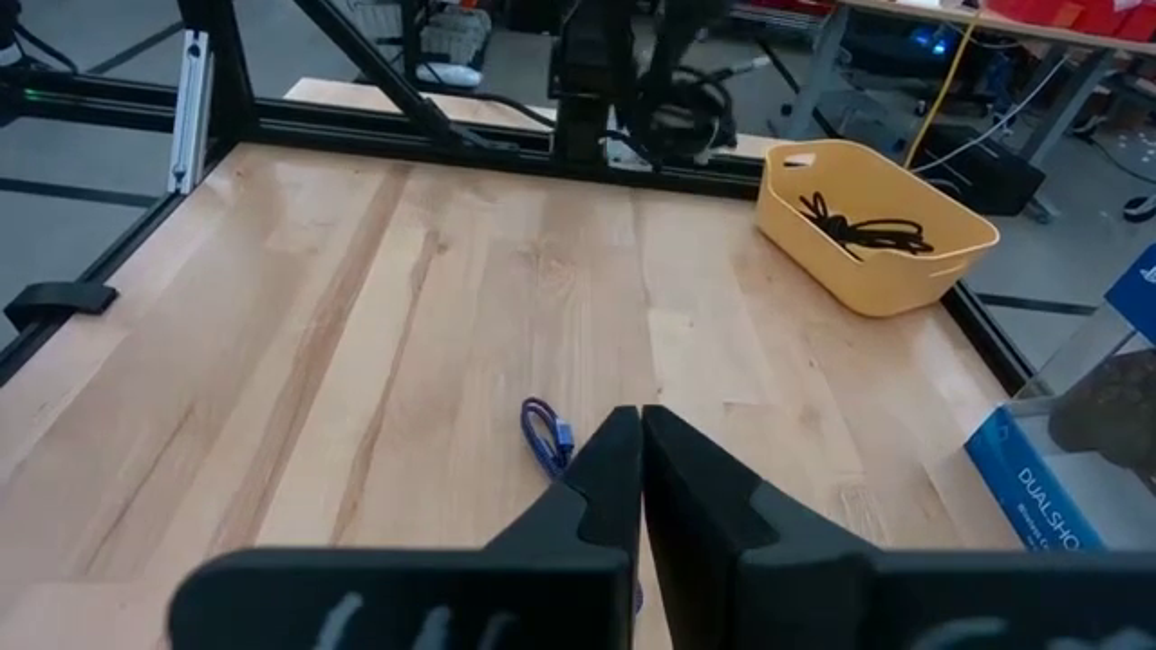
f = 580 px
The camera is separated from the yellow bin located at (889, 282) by 48.5 cm.
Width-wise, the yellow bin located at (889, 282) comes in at 19.9 cm.
